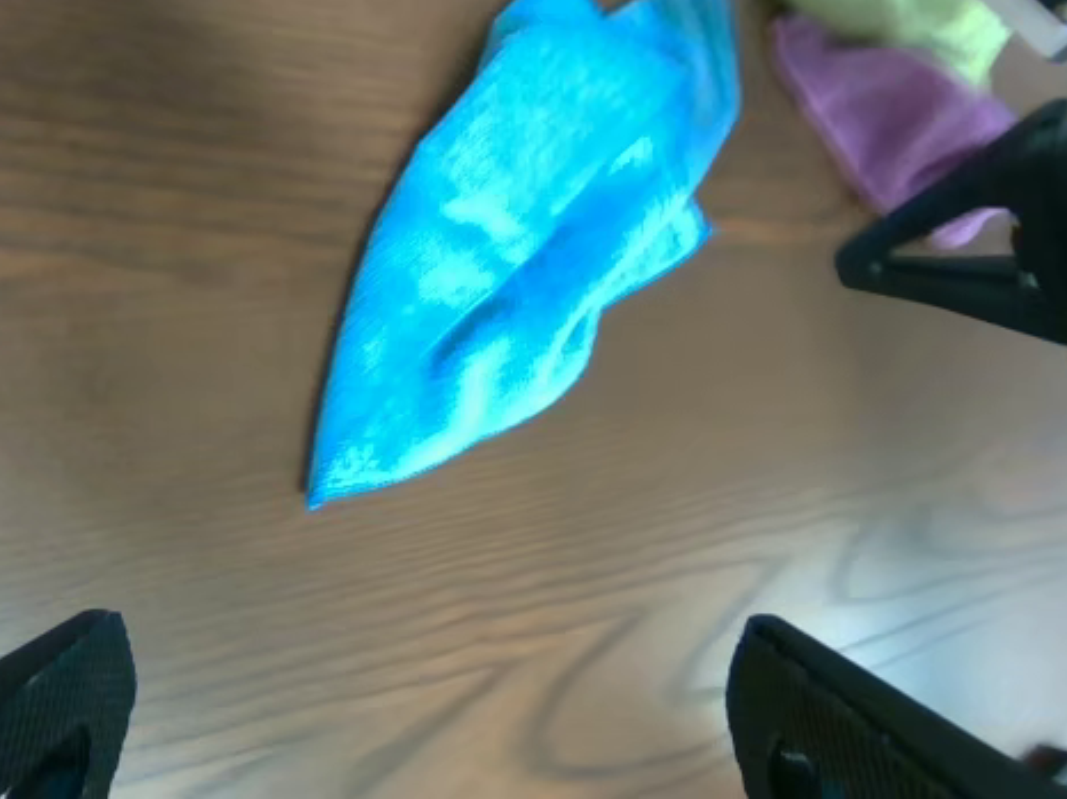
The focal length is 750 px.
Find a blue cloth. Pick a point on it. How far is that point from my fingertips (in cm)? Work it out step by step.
Where the fingertips would meet: pixel (418, 652), depth: about 9.5 cm
Blue cloth: pixel (543, 216), depth: about 33.9 cm
Forward = object depth - fingertip depth = 33.9 - 9.5 = 24.4 cm
Right of the fingertips: about 5.5 cm
Down from the fingertips: about -11.2 cm
Total distance = sqrt(forward^2 + right^2 + down^2) = sqrt(24.4^2 + 5.5^2 + (-11.2)^2) = 27.4 cm
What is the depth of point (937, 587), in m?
0.496
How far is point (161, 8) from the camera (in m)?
0.289
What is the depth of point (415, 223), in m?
0.315
